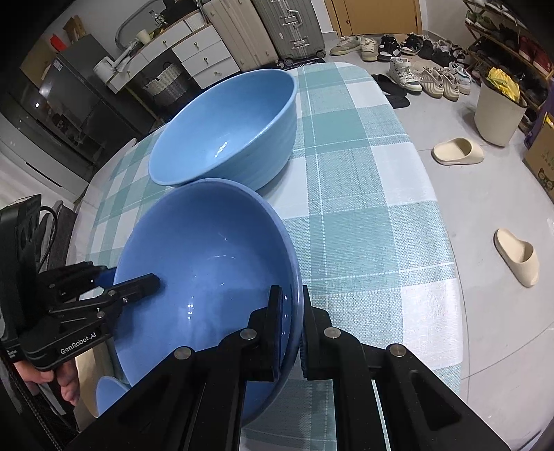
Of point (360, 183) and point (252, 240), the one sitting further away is point (360, 183).
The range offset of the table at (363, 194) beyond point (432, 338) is 6.1 cm.
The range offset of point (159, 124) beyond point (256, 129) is 126.2 cm.
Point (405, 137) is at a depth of 19.0 cm.
